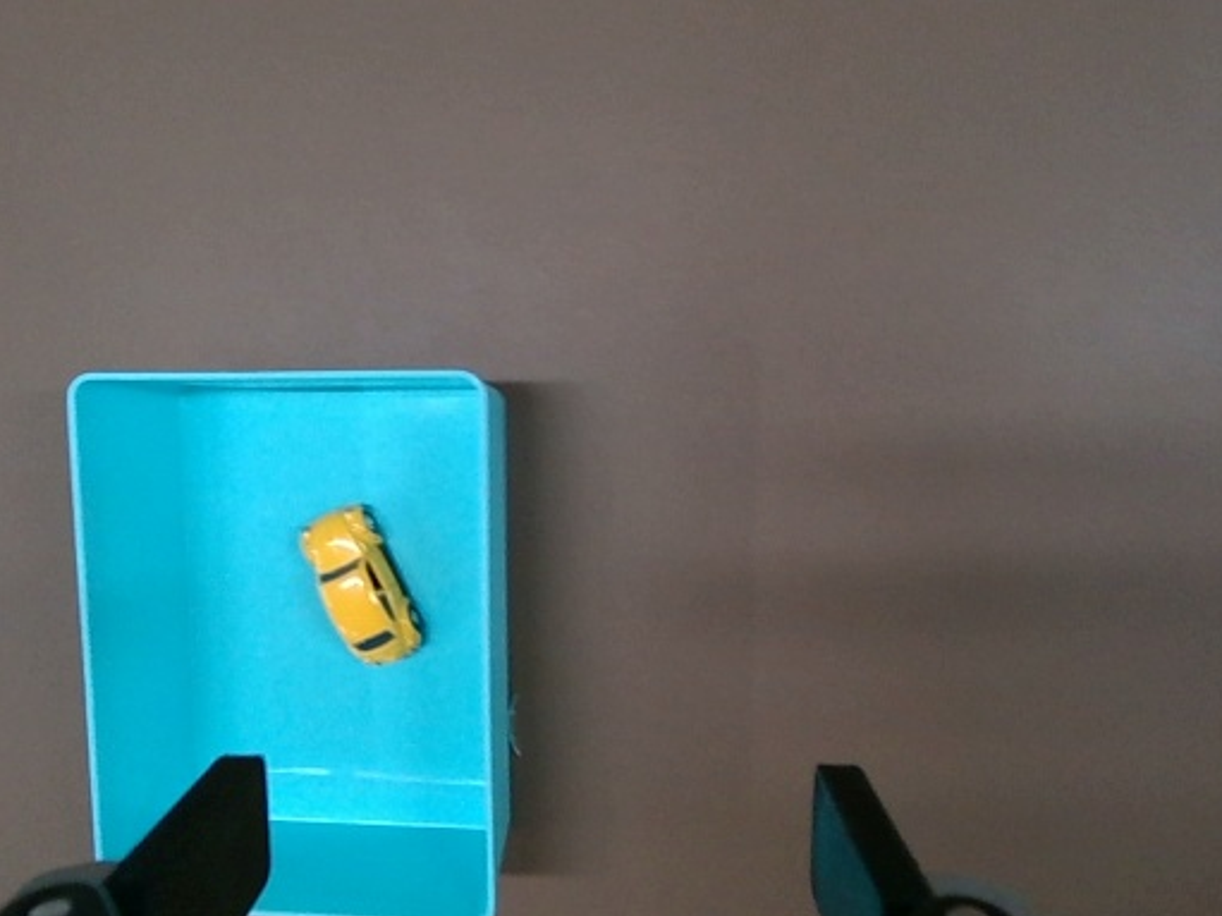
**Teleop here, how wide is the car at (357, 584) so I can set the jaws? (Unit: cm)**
4.9 cm

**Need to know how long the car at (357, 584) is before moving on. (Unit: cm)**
Around 10.3 cm long.

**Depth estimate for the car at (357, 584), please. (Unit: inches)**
About 23.0 in from the camera.

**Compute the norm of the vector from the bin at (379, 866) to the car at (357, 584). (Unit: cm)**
I get 18.0 cm.

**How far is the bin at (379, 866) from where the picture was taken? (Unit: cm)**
I'd say 58.6 cm.

